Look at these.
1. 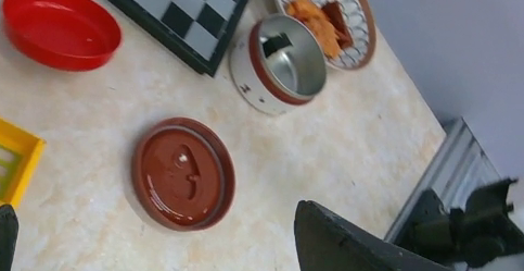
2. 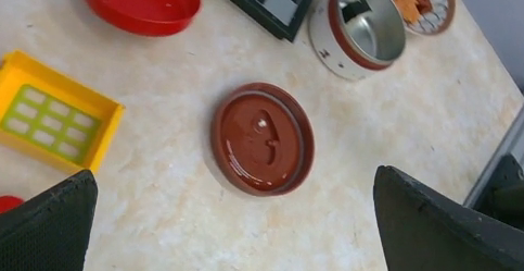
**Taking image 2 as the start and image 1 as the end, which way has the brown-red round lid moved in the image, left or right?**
left

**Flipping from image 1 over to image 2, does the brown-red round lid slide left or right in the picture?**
right

